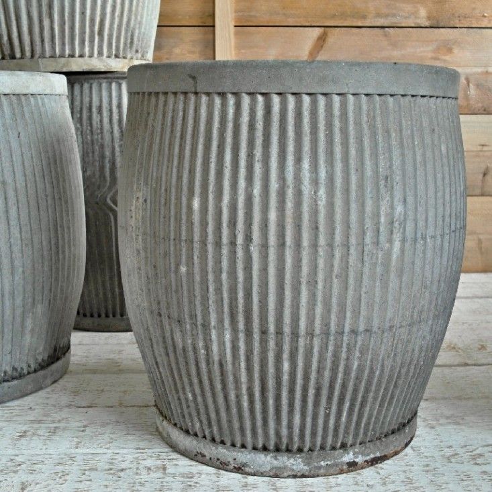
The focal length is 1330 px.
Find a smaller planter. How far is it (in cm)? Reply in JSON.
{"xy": [100, 196], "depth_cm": 233.3}
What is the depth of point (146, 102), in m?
1.745
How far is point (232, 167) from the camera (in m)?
1.658
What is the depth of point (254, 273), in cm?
166.1
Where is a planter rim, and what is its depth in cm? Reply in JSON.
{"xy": [294, 78], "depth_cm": 164.2}
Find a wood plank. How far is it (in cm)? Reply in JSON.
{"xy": [478, 235], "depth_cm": 295.7}
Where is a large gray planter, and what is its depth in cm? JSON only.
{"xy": [290, 256], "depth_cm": 165.3}
